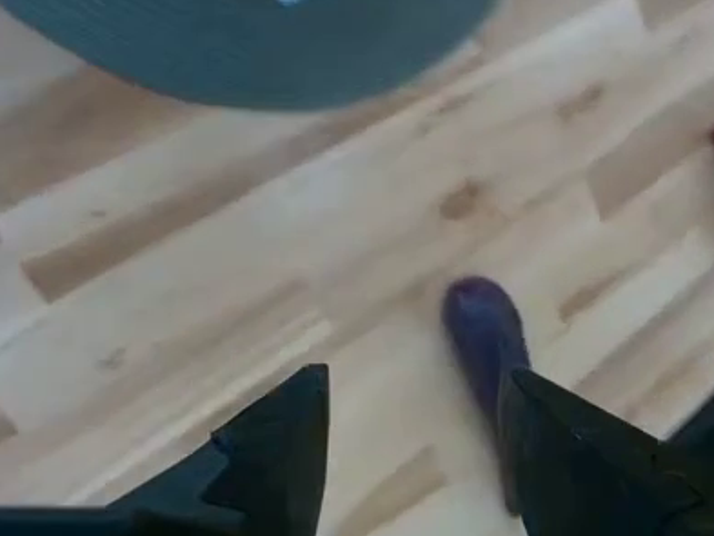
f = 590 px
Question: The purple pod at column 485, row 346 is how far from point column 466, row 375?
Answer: approximately 43mm

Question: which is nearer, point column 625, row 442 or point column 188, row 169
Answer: point column 625, row 442

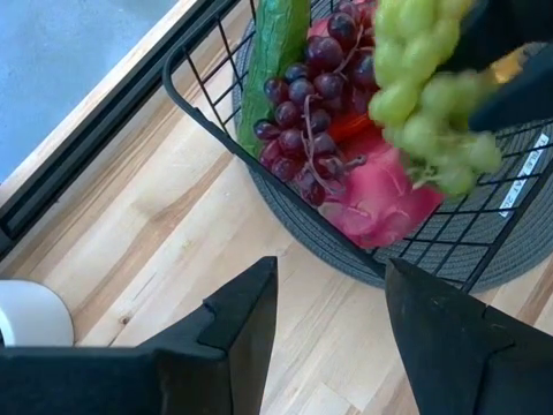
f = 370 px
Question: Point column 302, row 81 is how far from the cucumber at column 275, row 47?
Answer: approximately 33mm

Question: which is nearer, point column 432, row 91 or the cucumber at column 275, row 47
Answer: point column 432, row 91

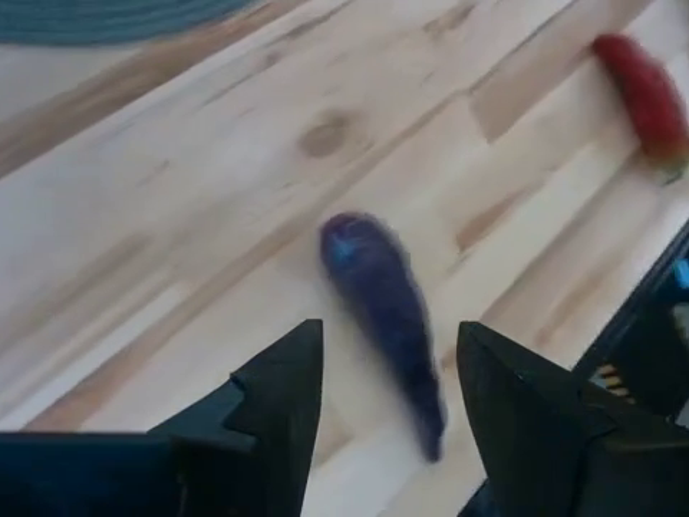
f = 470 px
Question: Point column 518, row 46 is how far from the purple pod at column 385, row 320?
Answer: approximately 225mm

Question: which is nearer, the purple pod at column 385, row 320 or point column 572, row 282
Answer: the purple pod at column 385, row 320

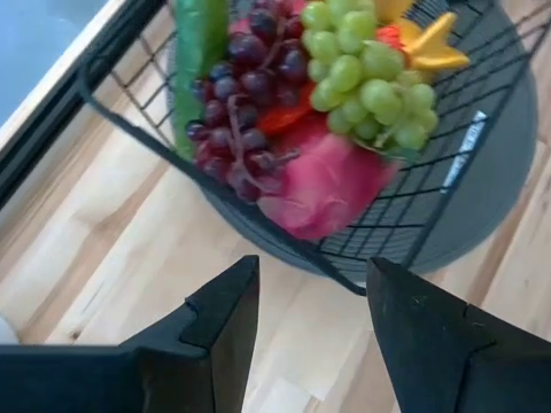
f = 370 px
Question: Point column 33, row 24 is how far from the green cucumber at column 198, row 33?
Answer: approximately 1472mm

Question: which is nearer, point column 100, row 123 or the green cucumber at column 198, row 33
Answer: the green cucumber at column 198, row 33

